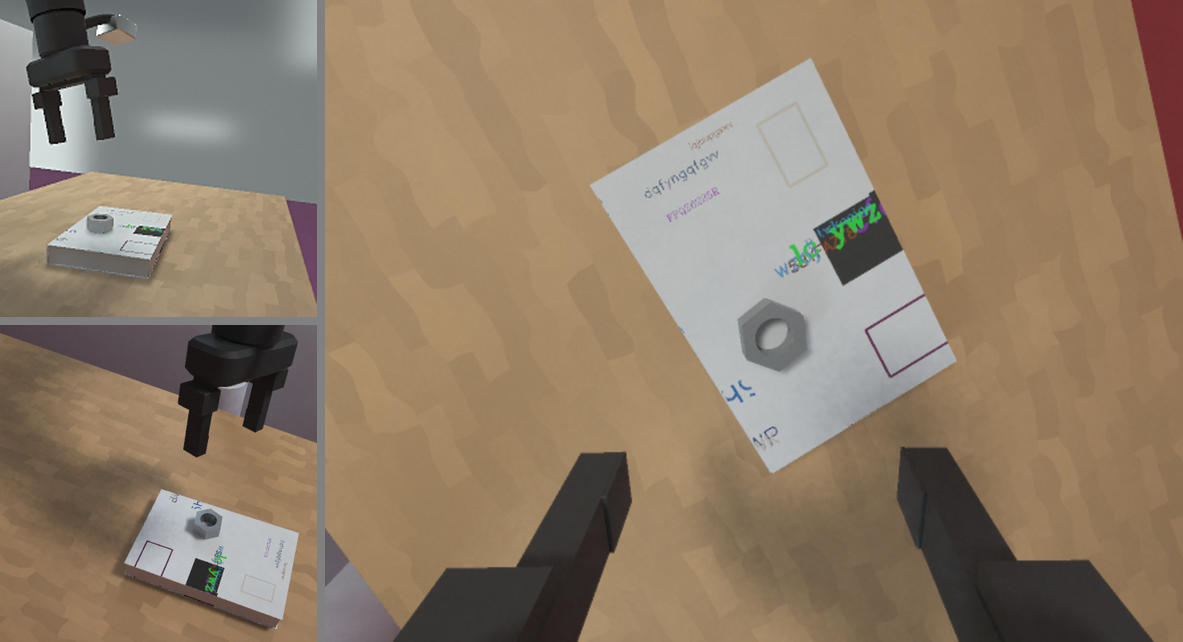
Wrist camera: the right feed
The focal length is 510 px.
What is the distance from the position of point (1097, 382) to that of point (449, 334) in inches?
15.88

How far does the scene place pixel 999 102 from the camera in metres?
0.299

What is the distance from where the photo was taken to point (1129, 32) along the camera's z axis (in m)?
0.304

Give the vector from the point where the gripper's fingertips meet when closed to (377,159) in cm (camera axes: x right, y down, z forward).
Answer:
(-19.0, -12.9, 9.3)

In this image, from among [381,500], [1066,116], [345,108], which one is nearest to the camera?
[345,108]

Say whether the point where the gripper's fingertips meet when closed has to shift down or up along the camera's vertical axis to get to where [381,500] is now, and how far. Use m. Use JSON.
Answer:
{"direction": "down", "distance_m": 0.052}

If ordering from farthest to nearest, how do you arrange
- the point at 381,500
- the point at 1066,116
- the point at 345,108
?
1. the point at 1066,116
2. the point at 381,500
3. the point at 345,108

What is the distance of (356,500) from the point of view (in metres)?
0.285

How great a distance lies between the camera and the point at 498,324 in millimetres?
279

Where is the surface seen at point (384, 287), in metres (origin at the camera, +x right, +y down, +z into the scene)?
(-0.191, -0.018, 0.267)

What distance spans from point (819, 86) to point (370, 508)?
0.334m

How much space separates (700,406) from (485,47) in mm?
217

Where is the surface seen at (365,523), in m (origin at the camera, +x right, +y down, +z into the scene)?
(-0.217, 0.114, 0.288)

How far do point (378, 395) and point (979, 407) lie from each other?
353 millimetres

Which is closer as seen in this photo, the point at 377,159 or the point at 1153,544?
the point at 377,159

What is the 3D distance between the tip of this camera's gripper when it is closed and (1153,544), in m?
0.384

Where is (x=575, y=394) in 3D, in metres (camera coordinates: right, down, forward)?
(-0.102, 0.042, 0.293)

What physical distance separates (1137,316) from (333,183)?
47.5cm

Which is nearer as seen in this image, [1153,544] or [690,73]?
[690,73]

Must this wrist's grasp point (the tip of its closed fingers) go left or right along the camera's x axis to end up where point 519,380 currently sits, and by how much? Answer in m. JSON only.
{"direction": "left", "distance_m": 0.133}

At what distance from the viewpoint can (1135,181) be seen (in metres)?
0.323

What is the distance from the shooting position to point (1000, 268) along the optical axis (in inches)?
12.58

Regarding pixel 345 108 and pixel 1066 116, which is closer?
pixel 345 108

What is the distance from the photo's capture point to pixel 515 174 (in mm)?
266

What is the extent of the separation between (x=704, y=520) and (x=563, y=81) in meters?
0.262

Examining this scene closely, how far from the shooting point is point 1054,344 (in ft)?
1.102

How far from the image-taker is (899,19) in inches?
11.09
